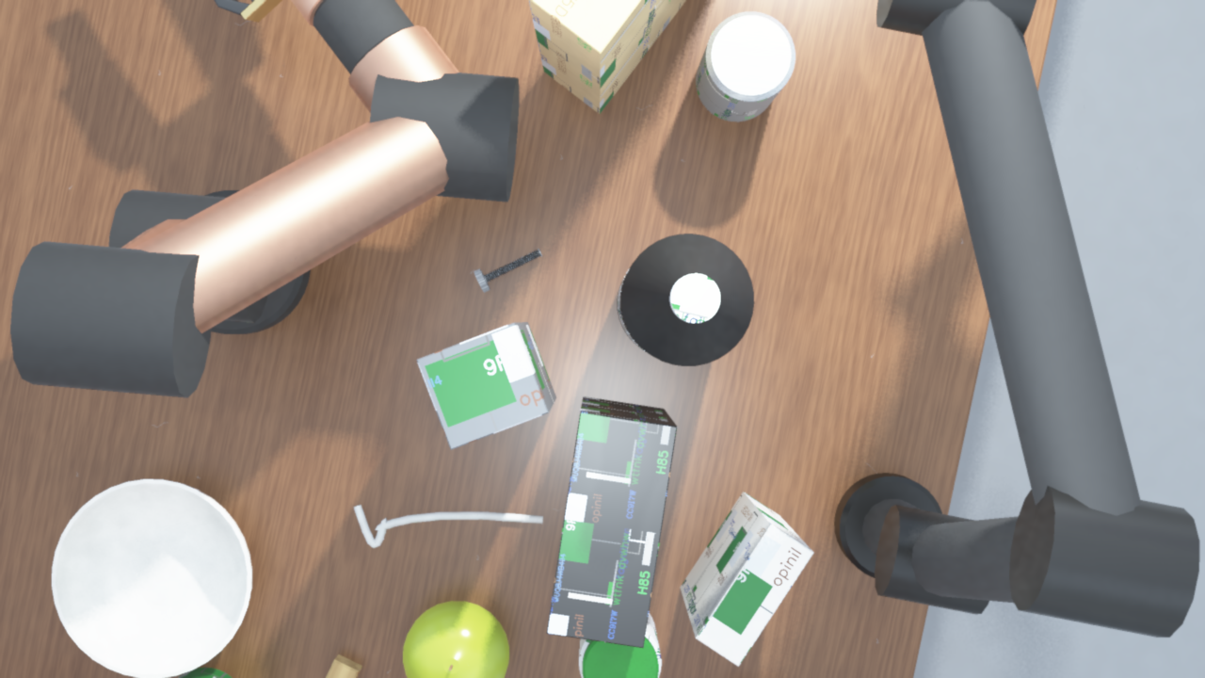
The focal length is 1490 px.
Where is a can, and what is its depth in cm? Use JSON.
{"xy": [745, 66], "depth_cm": 109.5}
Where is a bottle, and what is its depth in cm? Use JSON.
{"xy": [686, 299], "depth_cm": 90.8}
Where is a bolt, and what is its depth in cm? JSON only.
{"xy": [504, 269], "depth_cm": 120.7}
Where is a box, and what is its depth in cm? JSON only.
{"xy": [743, 577], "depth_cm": 102.4}
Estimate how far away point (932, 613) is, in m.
1.911
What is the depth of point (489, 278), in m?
1.206
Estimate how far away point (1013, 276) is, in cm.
72.8
